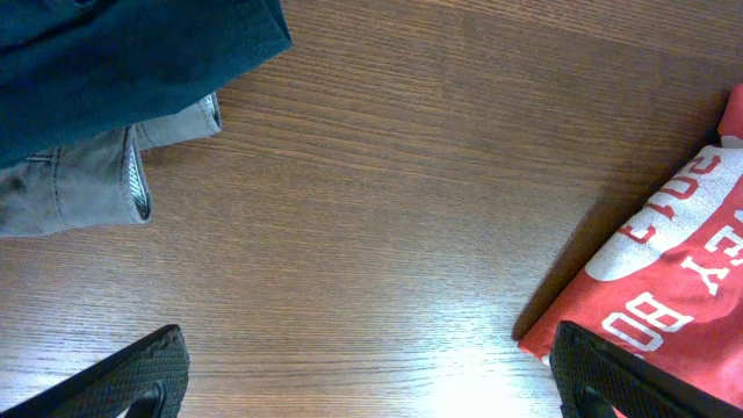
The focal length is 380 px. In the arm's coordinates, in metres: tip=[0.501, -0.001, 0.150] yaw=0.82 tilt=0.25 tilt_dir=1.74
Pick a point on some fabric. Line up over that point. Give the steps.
Fabric: at (112, 62)
Going straight down, the gripper lands at: (333, 200)
Error right in the picture ≈ -0.091 m
Error up in the picture ≈ 0.075 m
Picture right, in the arm's axes = (cos(yaw), sin(yaw)) = (cos(0.82), sin(0.82)) = (0.682, 0.731)
Picture up, in the arm's axes = (-sin(yaw), cos(yaw)) = (-0.731, 0.682)
Move = error right × picture right + error up × picture up = -0.091 × (0.682, 0.731) + 0.075 × (-0.731, 0.682) = (-0.117, -0.015) m
Goal = tip + move = (0.501, -0.001) + (-0.117, -0.015) = (0.384, -0.016) m
Length of the move = √((-0.117)² + (-0.015)²) = 0.118 m
Lined up to begin with (within 0.02 m)? 0.118 ≥ 0.02, so no
